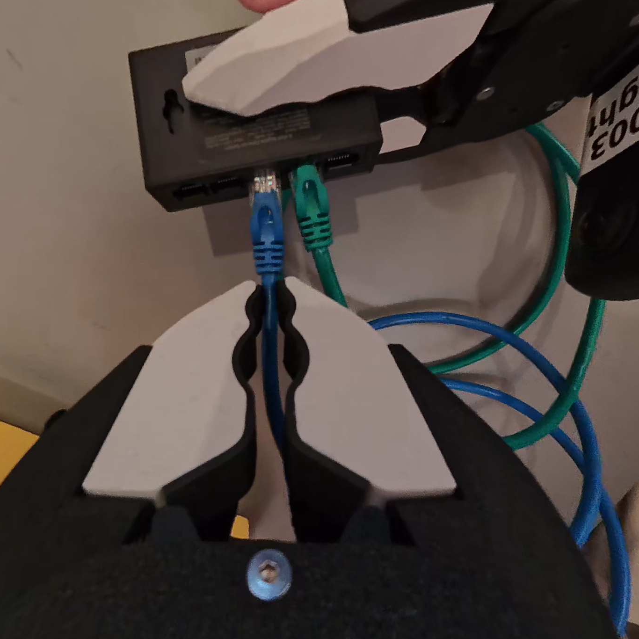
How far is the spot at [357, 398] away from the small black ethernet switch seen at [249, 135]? 96 mm
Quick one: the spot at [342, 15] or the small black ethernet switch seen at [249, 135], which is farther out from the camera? the small black ethernet switch seen at [249, 135]
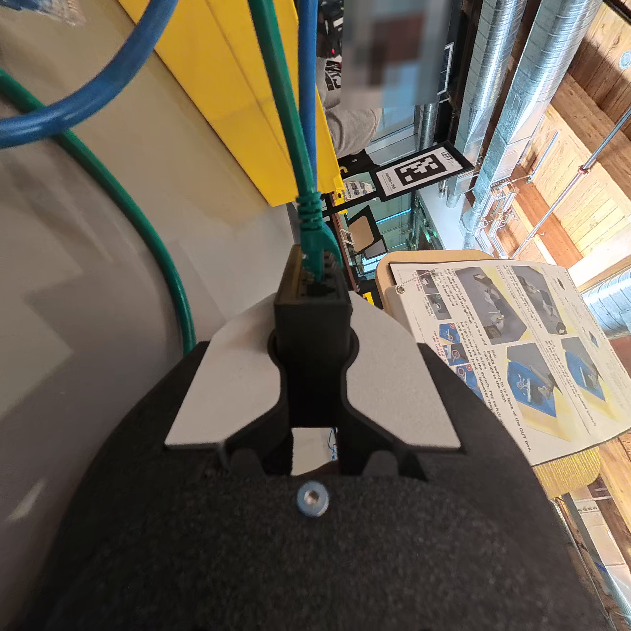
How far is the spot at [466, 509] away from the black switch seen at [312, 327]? 54 mm
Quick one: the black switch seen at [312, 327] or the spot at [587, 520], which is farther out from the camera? the spot at [587, 520]
